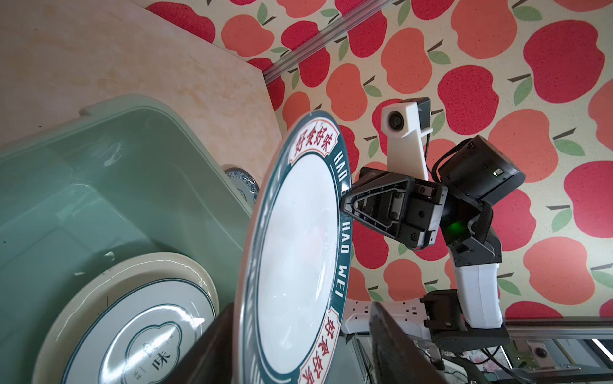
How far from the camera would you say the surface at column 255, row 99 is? 29.1 in
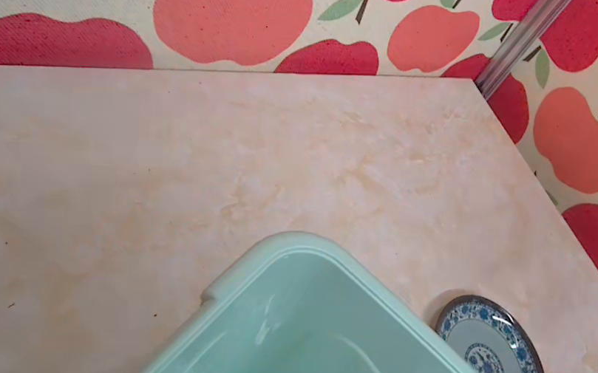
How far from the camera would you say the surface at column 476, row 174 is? 28.5 in
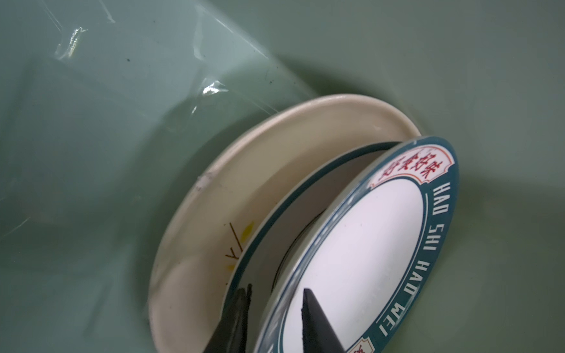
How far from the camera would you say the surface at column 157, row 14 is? 3.8 in
